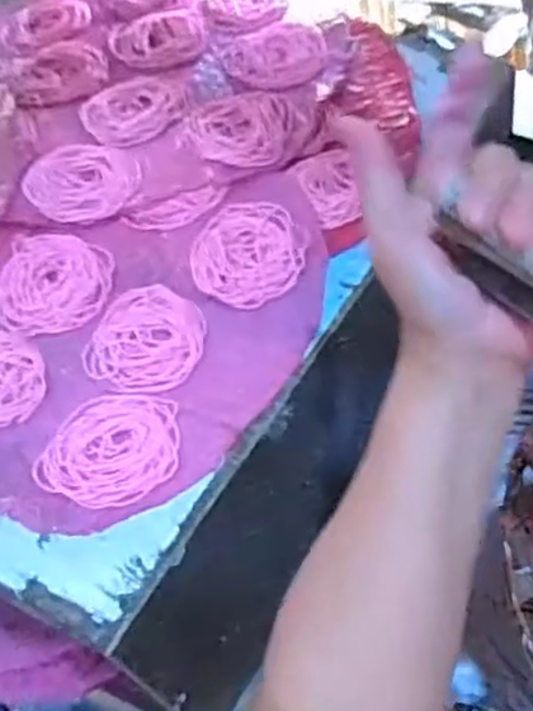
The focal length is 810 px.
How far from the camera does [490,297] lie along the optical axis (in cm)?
33.9

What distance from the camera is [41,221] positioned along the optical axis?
605 mm

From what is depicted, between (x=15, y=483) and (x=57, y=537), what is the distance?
48mm

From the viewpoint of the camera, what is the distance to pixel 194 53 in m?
0.706

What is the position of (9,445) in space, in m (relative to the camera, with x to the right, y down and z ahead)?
(-0.150, 0.056, 0.504)

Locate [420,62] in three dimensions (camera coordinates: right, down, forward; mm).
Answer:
(125, -227, 669)

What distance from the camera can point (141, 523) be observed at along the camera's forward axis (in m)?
0.451

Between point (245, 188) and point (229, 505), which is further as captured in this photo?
point (245, 188)

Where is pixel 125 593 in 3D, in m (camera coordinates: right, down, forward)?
(-0.075, 0.128, 0.433)

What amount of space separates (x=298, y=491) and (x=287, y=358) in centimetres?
9.1

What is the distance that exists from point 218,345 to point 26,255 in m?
0.157

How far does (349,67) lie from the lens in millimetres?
673

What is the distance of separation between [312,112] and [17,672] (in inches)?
19.51

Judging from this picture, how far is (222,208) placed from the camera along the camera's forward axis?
592 mm

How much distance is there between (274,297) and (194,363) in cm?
6.9

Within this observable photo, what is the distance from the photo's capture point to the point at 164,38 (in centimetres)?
72.4

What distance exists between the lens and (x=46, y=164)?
63.4 cm

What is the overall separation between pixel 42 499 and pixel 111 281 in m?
0.166

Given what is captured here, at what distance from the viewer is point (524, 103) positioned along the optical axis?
83.0cm
